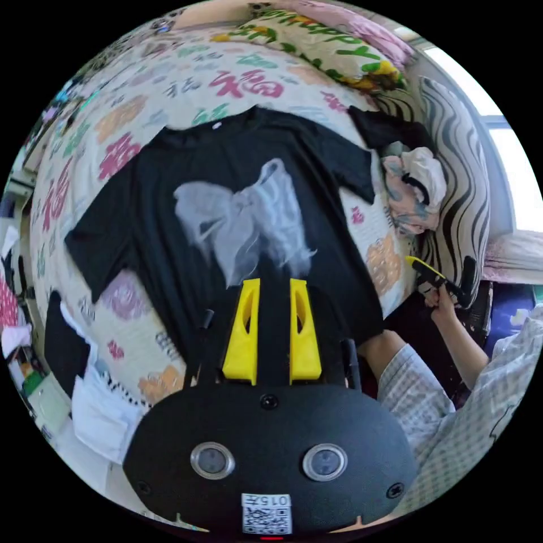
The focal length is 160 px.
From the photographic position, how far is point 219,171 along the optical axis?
0.901 ft

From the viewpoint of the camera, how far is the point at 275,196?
313mm

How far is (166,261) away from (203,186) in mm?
166

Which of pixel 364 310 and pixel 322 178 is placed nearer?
pixel 322 178

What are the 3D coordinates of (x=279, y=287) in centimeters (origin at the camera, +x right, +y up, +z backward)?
(1.2, -2.2, -33.9)

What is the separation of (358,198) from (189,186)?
43.1 cm

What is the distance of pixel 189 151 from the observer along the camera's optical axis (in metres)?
0.249

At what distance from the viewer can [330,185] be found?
33.6 centimetres

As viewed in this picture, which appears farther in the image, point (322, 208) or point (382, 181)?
point (382, 181)

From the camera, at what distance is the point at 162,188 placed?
248mm

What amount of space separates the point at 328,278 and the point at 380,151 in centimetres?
52.9

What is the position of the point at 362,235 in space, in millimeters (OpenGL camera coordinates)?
(252, 116, -398)

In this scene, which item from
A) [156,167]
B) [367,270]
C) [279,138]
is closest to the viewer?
[156,167]

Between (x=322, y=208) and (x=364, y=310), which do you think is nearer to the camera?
(x=322, y=208)

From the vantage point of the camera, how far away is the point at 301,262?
1.136 feet

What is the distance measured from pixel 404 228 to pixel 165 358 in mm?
796

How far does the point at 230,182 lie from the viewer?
284mm

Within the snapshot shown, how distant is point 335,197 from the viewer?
0.344m

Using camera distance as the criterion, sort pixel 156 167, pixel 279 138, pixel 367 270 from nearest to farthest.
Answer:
1. pixel 156 167
2. pixel 279 138
3. pixel 367 270

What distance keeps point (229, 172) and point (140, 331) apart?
395 mm

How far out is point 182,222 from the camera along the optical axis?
272 mm

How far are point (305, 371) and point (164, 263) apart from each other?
318 millimetres

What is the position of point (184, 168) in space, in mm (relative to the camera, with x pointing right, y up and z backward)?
(-186, 224, -254)
